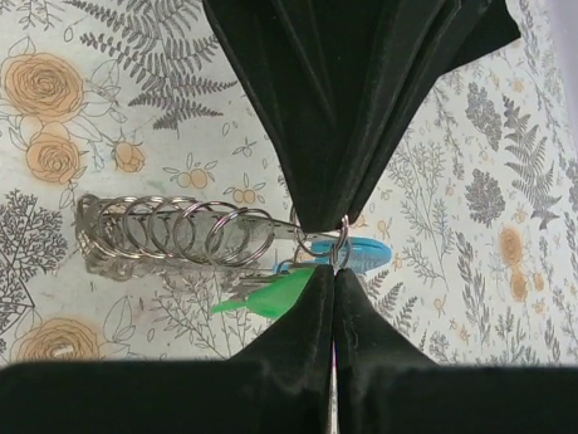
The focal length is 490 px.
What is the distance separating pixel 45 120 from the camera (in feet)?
0.918

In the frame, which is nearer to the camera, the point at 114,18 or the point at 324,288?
the point at 324,288

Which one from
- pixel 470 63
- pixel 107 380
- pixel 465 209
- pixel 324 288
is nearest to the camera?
pixel 107 380

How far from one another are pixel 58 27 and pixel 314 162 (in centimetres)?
22.5

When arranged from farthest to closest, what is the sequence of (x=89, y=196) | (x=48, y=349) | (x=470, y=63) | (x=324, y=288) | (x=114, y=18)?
(x=470, y=63) → (x=114, y=18) → (x=89, y=196) → (x=48, y=349) → (x=324, y=288)

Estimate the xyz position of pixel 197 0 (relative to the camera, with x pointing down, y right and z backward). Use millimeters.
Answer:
(-147, -61, -340)

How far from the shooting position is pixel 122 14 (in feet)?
1.022

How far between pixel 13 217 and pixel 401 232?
0.273 m

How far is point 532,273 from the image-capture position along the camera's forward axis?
1.622 feet

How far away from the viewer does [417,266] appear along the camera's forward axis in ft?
1.339

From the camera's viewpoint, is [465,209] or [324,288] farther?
[465,209]

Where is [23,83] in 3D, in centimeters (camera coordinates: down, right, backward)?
(-7.2, -14.2, -27.7)

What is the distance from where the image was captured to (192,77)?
32.9cm

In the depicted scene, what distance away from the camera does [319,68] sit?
127 mm

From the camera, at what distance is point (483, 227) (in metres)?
0.463

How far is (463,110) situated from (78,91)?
34.7 centimetres

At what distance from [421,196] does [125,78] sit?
10.00 inches

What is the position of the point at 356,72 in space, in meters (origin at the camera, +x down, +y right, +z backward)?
(-0.036, 0.017, -0.121)

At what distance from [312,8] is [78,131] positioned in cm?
20.5

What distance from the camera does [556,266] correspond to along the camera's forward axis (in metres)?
0.520

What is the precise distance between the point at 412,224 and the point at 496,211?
0.403ft

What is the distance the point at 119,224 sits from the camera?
277 millimetres
